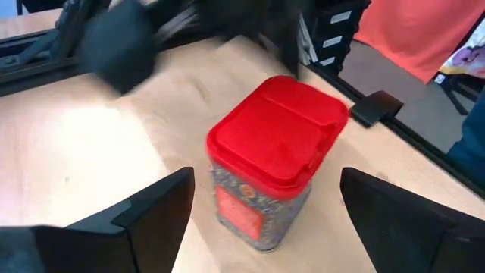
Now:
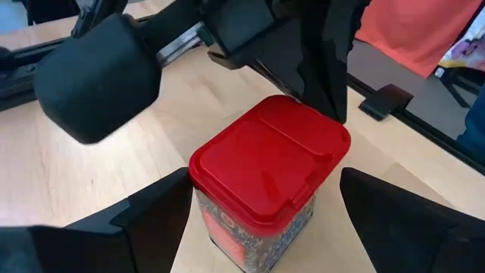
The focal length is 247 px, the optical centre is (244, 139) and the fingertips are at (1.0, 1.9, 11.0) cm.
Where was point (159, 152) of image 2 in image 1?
[139, 152]
